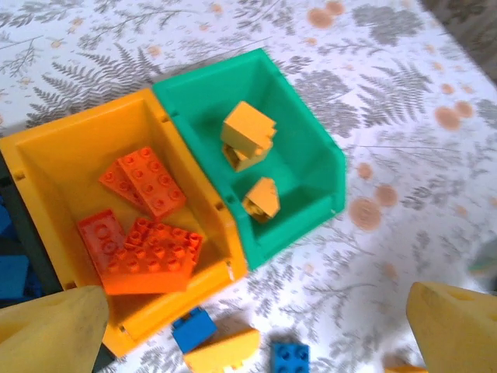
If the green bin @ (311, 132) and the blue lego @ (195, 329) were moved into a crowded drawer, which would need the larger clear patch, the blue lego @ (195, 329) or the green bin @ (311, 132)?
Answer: The green bin
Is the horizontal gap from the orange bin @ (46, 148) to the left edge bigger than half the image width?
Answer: No
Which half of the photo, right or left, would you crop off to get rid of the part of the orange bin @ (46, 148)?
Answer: Left
